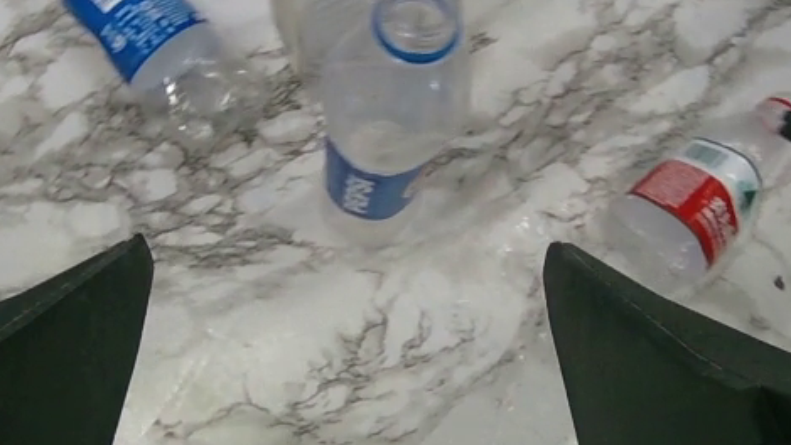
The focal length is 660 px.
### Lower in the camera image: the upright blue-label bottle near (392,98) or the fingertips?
The fingertips are lower in the camera image.

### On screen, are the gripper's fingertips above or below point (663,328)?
The gripper's fingertips appear above point (663,328) in the picture.

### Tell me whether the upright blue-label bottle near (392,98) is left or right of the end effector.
I'm going with right.

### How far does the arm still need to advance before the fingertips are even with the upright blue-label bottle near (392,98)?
About 0.096 m.

